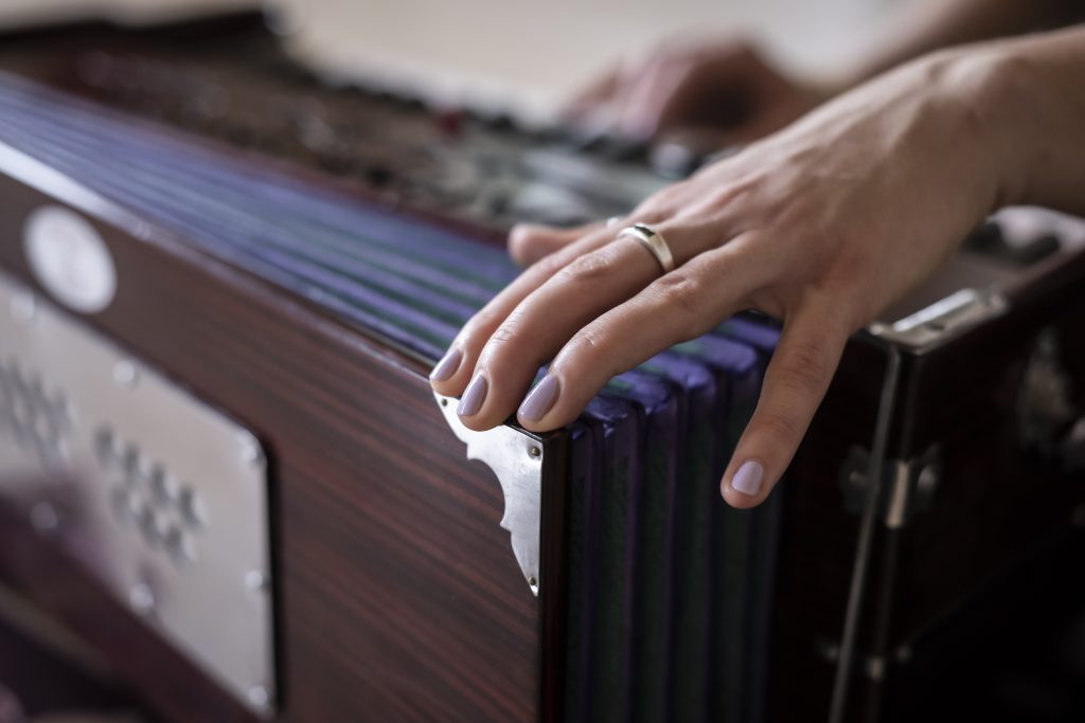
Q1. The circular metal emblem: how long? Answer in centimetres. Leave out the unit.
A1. 3.8

